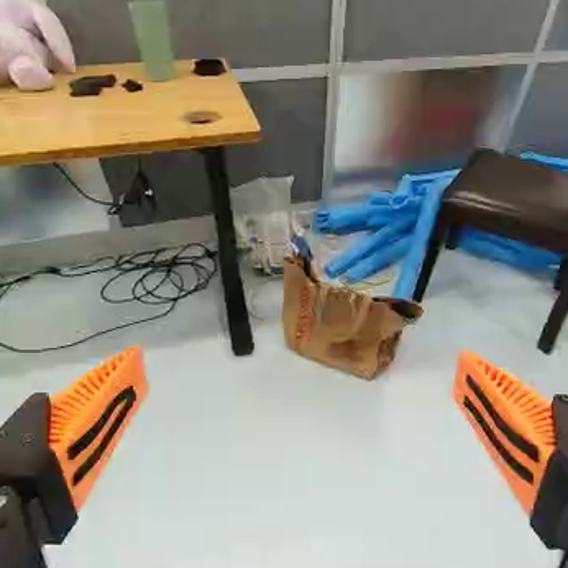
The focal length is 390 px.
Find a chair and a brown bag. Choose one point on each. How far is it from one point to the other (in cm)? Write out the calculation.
Chair: at (508, 192), depth ≈ 112.6 cm
Brown bag: at (342, 324), depth ≈ 108.0 cm
Gap in the image plane ≈ 61.1 cm
Depth gap = 112.6 - 108.0 = 4.6 cm
Total distance = sqrt(gap in the image plane^2 + depth gap^2) = sqrt(61.1^2 + 4.6^2) = 61.3 cm
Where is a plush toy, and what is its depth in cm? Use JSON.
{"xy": [9, 41], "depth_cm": 89.1}
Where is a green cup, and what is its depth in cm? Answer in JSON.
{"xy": [155, 38], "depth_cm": 93.8}
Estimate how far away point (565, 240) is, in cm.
102.7
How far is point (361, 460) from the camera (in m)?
0.975
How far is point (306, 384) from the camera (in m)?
1.133
